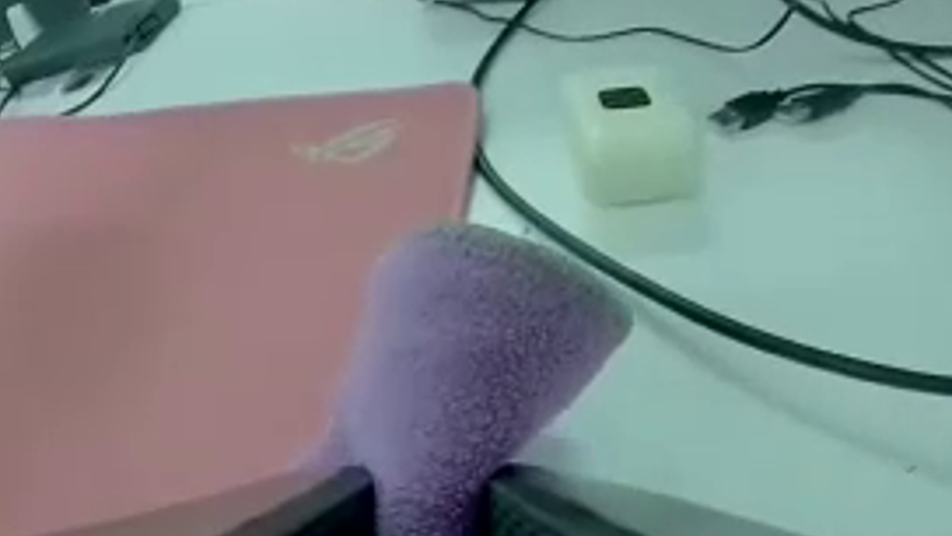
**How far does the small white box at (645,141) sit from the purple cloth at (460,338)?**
13 cm

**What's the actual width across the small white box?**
5 cm

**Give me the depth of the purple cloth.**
10 cm

